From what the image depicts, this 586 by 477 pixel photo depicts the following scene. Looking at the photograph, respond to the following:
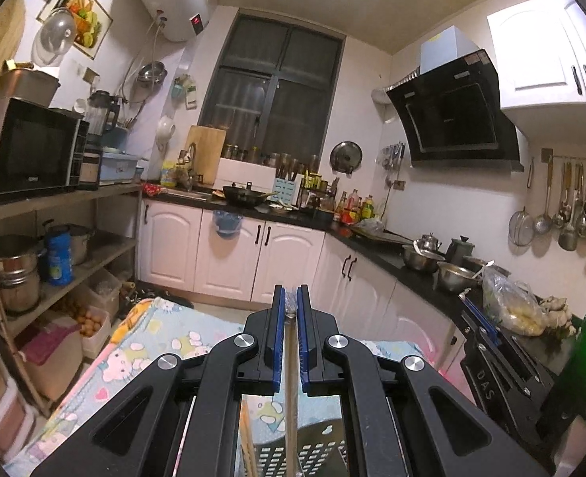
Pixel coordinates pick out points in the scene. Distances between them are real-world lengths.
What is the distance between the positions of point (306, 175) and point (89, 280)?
5.852 feet

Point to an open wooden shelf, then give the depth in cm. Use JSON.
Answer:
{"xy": [98, 263], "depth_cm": 90.4}

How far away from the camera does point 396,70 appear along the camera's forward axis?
188.9cm

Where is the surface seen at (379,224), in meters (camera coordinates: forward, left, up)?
(1.770, -0.652, 0.101)

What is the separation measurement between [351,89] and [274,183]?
1.19 meters

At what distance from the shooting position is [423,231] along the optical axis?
4.781 feet

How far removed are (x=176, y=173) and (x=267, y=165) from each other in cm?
77.8

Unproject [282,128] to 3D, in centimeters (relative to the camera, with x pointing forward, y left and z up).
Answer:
(207.0, 9.1, 98.9)

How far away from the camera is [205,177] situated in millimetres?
1887

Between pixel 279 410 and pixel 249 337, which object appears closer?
pixel 249 337

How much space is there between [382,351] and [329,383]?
63.0 centimetres

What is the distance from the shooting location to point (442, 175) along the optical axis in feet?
4.38

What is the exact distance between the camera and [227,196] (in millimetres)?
1601

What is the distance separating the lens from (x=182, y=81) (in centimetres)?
153.7

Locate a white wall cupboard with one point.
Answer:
(548, 57)

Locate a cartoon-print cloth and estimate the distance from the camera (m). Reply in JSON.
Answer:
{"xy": [150, 339], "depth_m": 0.423}

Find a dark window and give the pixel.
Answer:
(278, 96)

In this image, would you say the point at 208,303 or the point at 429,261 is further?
the point at 208,303

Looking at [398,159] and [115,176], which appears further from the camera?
[398,159]

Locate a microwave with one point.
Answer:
(27, 152)

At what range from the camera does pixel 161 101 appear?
1435 mm

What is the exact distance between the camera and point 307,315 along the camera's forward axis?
9.7 cm

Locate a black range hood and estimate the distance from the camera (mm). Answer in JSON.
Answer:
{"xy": [454, 112], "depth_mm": 979}
